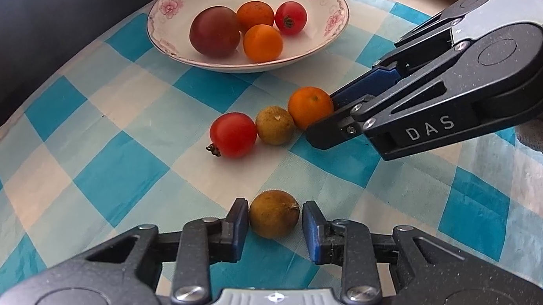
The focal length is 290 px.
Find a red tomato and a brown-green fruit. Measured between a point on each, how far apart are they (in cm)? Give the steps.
Red tomato: pixel (233, 134), depth ≈ 17.7 cm
Brown-green fruit: pixel (275, 125), depth ≈ 18.5 cm
Offset across the image ≈ 2.6 cm
Depth offset = 18.5 − 17.7 = 0.8 cm
Total distance = √(offset across the image² + depth offset²) = √(2.6² + 0.8²) = 2.7 cm
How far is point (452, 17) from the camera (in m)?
0.139
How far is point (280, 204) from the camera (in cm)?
14.5
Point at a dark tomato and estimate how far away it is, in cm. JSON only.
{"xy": [214, 31], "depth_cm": 21.2}
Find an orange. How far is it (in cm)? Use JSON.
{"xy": [309, 106], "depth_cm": 18.5}
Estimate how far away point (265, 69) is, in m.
0.198
